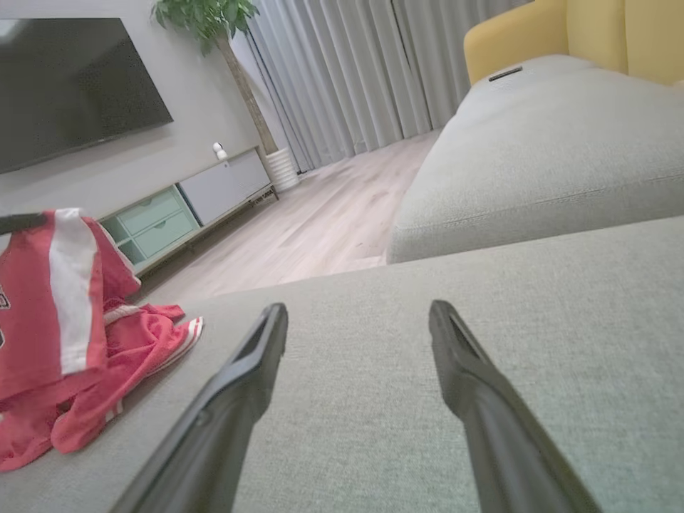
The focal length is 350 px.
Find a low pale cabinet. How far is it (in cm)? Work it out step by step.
Pixel: (197, 206)
Edges: (176, 183), (201, 232)
Span in pixels = √((201 − 176)² + (232 − 183)²) = 55 px
Physical span ≈ 34.7 cm
Distance = focal length × physical span / span in pixels = 350 × 34.7 / 55 = 220.8 cm
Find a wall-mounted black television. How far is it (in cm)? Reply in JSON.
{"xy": [32, 85], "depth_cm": 183.7}
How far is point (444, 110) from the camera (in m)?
3.372
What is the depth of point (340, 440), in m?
0.192
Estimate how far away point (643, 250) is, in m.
0.244
